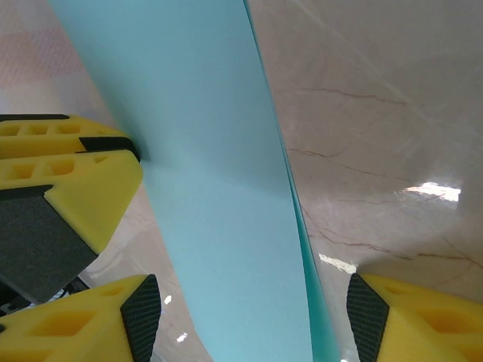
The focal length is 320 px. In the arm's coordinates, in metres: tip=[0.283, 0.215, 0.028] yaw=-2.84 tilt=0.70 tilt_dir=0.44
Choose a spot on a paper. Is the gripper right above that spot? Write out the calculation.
Paper: pixel (165, 46)
Spot straight below the gripper: (290, 251)
Error right in the picture: about -0.051 m
Error up in the picture: about 0.061 m
Picture right, in the arm's axes = (cos(yaw), sin(yaw)) = (cos(-2.84), sin(-2.84)) = (-0.955, -0.297)
Picture up, in the arm's axes = (-sin(yaw), cos(yaw)) = (0.297, -0.955)
Move = error right * picture right + error up * picture up = -0.051 * (-0.955, -0.297) + 0.061 * (0.297, -0.955) = (0.067, -0.043) m
Target = tip + move = (0.283, 0.215) + (0.067, -0.043) = (0.350, 0.172) m
Distance to move = sqrt(0.067^2 + (-0.043)^2) = 0.080 m
Lined up (within 0.02 m)? 0.080 >= 0.02, so no
